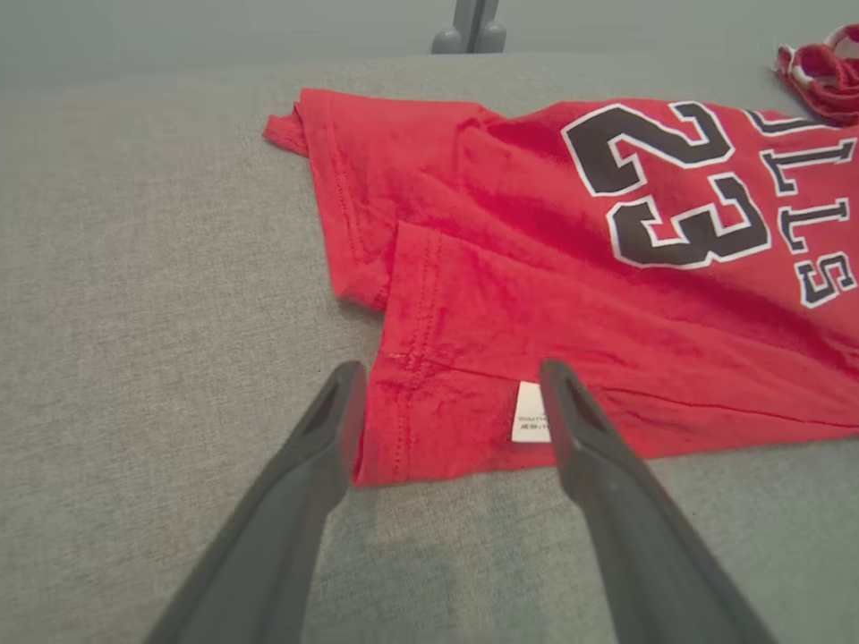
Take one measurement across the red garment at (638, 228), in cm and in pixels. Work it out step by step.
Real span ≈ 16.4 cm
Edge pixels: (631, 99), (652, 456)
Span in pixels = √((652 − 631)² + (456 − 99)²) = 358 px
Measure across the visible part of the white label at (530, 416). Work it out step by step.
Real span ≈ 2.3 cm
Edge pixels: (530, 383), (530, 442)
Span in pixels = 442 − 383 = 59 px
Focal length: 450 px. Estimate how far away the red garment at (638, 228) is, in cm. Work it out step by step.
Distance from the camera = focal length × real span ÷ span in pixels = 450 × 16.4 ÷ 358 = 20.6 cm
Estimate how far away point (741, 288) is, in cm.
19.9
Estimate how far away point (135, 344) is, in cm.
16.9
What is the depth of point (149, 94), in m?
0.26
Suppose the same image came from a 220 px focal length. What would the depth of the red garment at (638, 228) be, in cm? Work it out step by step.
Distance from the camera = focal length × real span ÷ span in pixels = 220 × 16.4 ÷ 358 = 10.1 cm
